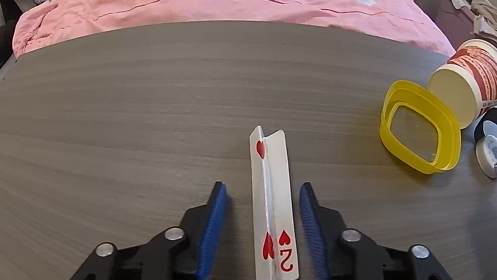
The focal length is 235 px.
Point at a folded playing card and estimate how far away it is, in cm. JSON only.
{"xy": [274, 213], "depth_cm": 11.2}
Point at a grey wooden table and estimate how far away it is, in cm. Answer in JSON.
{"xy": [109, 125], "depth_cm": 15.2}
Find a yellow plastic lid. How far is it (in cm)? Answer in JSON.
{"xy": [420, 132], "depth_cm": 15.6}
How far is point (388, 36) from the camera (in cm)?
37.6
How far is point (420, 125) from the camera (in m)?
0.160
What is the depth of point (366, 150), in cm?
14.6
